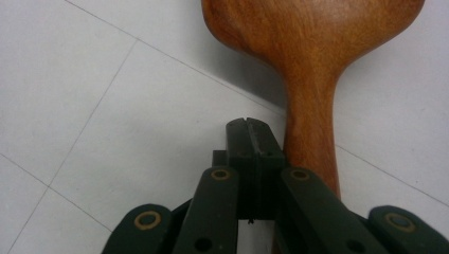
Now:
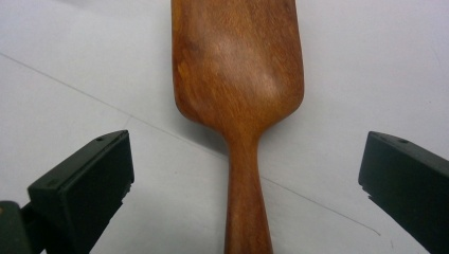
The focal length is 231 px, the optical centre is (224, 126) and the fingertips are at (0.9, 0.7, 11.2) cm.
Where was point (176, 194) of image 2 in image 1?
[197, 150]
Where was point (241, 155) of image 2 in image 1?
[309, 102]
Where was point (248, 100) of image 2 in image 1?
[331, 6]
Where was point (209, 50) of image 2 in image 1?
out of view
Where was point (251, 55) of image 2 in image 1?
out of view
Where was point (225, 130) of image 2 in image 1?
[285, 61]
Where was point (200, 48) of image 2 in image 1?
out of view
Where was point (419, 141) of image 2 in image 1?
out of view
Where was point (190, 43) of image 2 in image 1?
out of view
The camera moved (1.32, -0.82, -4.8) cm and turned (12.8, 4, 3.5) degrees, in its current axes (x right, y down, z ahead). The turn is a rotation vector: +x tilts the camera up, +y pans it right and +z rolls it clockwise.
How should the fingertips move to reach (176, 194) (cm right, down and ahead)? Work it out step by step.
Same point in image 1: (197, 150)
Lens distortion: small
Without the rotation = (197, 150) rotated by (-12.8, -4, -3.5) degrees = (182, 207)
Shift in y = 207 − 194 = 13 px
Pixels from centre = 207 − 126 = 81 px
Depth = (focal length × move down − pixels from centre × move ahead) / shift = (231 × (-0.82) − 81 × (-4.8)) / 13 = (-189.42 − (-388.8)) / 13 = 199.38 / 13 = 15.3 cm
Right of the camera = (x − centre x) × depth / focal length = (176 − 224) × 15.3 / 231 = -3.2 cm
Down from the camera = (y − centre y) × depth / focal length = (194 − 126) × 15.3 / 231 = 4.5 cm
From the fingertips = (right, down, depth) − fingertips = (-3.2, 4.5, 15.3) − (0.9, 0.7, 11.2) = (-4.1, 3.8, 4.1) cm
Would the fingertips close on that exact spot? no
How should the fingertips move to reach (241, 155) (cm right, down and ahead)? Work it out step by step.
Same point in image 1: (309, 102)
Lens distortion: small
Without the rotation = (309, 102) rotated by (-12.8, -4, -3.5) degrees = (291, 149)
Shift in x = 291 − 241 = 50 px
Pixels from centre = 291 − 224 = 67 px
Depth = (focal length × move right − pixels from centre × move ahead) / shift = (231 × 1.32 − 67 × (-4.8)) / 50 = (304.92 − (-321.6)) / 50 = 626.52 / 50 = 12.5 cm
Right of the camera = (x − centre x) × depth / focal length = (241 − 224) × 12.5 / 231 = 0.9 cm
Down from the camera = (y − centre y) × depth / focal length = (155 − 126) × 12.5 / 231 = 1.6 cm
From the fingertips = (right, down, depth) − fingertips = (0.9, 1.6, 12.5) − (0.9, 0.7, 11.2) = (0.0, 0.9, 1.3) cm
Would the fingertips close on that exact spot? maybe
